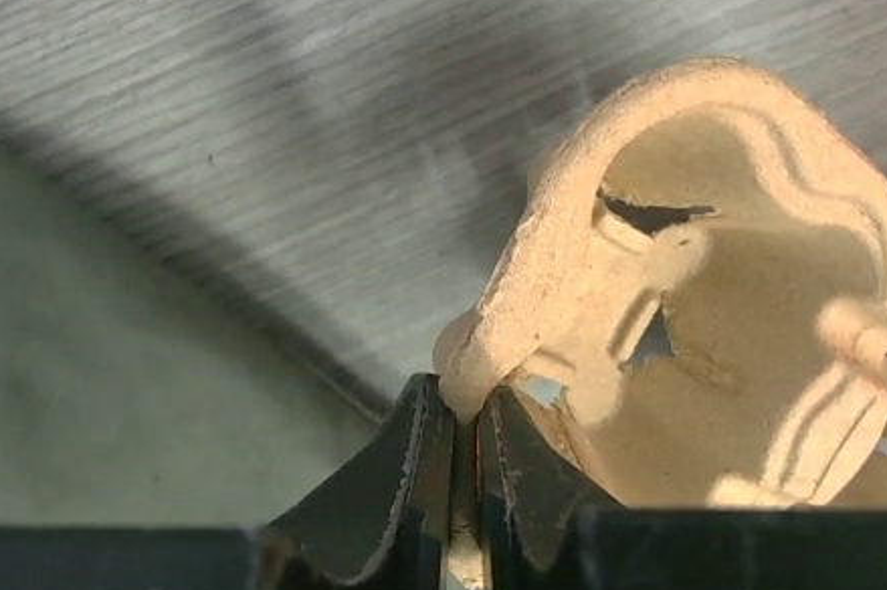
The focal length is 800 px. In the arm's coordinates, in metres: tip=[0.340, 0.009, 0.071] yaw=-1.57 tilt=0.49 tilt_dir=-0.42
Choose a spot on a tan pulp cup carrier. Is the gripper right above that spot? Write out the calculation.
Tan pulp cup carrier: at (805, 390)
Where the gripper would land: (414, 275)
Offset right in the image ≈ 0.071 m
Offset up in the image ≈ -0.005 m
Image right, in the arm's axes = (cos(yaw), sin(yaw)) = (cos(-1.57), sin(-1.57)) = (0.001, -1.000)
Image up, in the arm's axes = (-sin(yaw), cos(yaw)) = (1.000, 0.001)
Move = offset right · image right + offset up · image up = 0.071 · (0.001, -1.000) + (-0.005) · (1.000, 0.001) = (-0.005, -0.071) m
New position = tip + move = (0.340, 0.009) + (-0.005, -0.071) = (0.335, -0.062) m
Distance to move = √((-0.005)² + (-0.071)²) = 0.071 m
Lined up (within 0.02 m)? 0.071 ≥ 0.02, so no
